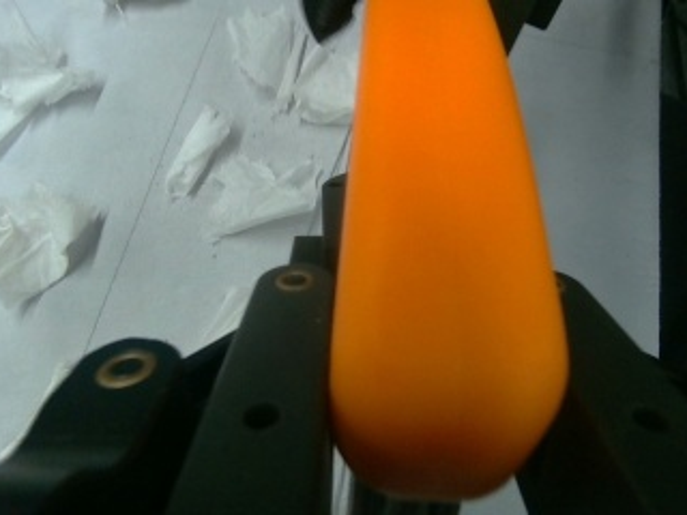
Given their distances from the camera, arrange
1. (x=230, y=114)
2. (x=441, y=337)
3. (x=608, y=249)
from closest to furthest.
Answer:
1. (x=441, y=337)
2. (x=608, y=249)
3. (x=230, y=114)

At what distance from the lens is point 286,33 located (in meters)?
0.21

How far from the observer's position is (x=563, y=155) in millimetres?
187

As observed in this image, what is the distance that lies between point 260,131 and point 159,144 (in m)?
0.04

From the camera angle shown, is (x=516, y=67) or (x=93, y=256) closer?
(x=93, y=256)

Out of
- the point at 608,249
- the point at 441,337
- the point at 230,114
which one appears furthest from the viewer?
the point at 230,114

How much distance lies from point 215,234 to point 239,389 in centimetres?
12.4

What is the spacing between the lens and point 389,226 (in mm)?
66

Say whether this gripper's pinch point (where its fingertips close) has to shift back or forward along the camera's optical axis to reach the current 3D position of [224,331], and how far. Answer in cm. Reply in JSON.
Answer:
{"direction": "forward", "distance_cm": 5.8}

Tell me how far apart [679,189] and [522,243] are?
166 mm

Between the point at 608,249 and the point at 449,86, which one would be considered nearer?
the point at 449,86

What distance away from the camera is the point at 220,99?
0.20 m

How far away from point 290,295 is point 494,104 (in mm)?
48

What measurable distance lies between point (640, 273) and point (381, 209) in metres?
0.15

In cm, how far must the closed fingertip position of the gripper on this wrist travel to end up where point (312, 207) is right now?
7.8

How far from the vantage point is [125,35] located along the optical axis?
21.2 cm

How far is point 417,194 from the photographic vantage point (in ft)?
0.22

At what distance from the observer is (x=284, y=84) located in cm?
19.8

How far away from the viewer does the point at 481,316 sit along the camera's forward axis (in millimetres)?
60

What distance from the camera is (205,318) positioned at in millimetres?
170

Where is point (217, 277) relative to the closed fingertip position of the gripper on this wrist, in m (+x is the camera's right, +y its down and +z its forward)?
(-0.055, 0.012, 0.067)

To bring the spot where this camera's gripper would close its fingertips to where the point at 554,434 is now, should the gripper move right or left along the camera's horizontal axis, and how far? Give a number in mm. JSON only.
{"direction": "right", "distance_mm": 20}

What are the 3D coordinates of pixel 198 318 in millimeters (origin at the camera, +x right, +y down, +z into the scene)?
(-52, 22, 170)

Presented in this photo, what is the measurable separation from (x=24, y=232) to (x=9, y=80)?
73mm

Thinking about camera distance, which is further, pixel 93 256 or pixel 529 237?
pixel 93 256

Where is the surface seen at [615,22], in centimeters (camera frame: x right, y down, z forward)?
(12.6, -10.9, 20.9)

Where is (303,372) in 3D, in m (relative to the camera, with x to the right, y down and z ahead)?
(-0.005, 0.016, 0.065)
